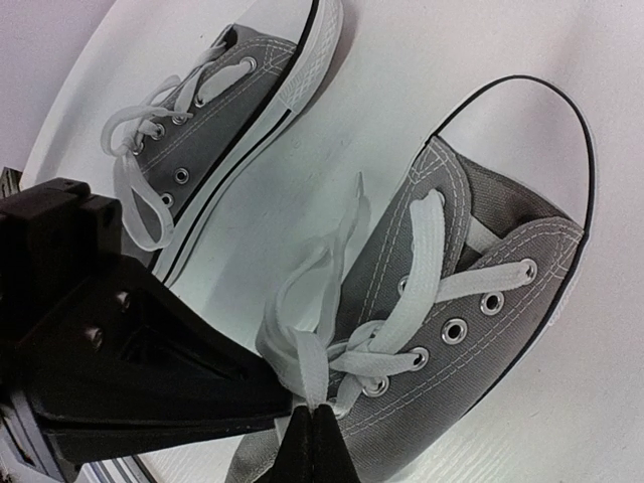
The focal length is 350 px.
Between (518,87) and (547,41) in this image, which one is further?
(547,41)

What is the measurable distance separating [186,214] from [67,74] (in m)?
0.496

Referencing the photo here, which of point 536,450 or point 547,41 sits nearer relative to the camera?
point 536,450

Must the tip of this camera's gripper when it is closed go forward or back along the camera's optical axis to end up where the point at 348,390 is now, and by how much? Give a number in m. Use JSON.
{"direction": "forward", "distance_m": 0.018}

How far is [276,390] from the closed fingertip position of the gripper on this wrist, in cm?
1.8

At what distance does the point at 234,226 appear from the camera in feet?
0.708

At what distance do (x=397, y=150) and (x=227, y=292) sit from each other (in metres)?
0.131

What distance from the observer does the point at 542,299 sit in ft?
0.353

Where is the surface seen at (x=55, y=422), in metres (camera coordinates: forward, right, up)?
(0.073, -0.077, -0.053)

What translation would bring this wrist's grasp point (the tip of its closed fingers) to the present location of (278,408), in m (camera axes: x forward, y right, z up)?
(0.007, -0.014, -0.001)

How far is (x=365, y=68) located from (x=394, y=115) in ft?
0.130

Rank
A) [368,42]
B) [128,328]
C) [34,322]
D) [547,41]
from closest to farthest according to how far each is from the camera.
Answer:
[34,322], [128,328], [547,41], [368,42]

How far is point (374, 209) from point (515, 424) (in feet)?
0.427

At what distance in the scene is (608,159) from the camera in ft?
0.415

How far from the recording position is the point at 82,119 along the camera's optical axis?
362 mm

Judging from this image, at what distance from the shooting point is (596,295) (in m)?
0.123

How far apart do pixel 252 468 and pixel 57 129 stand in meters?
0.526

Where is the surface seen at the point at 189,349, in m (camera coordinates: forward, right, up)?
(0.116, -0.045, -0.039)

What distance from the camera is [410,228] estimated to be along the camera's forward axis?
0.129 metres

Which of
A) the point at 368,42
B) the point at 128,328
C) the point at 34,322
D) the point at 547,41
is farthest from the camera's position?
the point at 368,42

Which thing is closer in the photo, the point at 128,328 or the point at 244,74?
the point at 128,328

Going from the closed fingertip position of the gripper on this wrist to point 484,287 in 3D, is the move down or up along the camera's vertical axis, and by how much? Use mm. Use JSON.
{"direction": "up", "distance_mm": 36}

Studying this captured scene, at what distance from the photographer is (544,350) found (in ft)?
0.429

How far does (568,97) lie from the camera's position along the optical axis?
13.8 cm

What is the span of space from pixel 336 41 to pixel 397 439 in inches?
8.17

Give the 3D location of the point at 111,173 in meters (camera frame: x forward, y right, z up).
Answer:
(0.298, -0.201, 0.068)

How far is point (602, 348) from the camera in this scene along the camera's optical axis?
11.8 cm
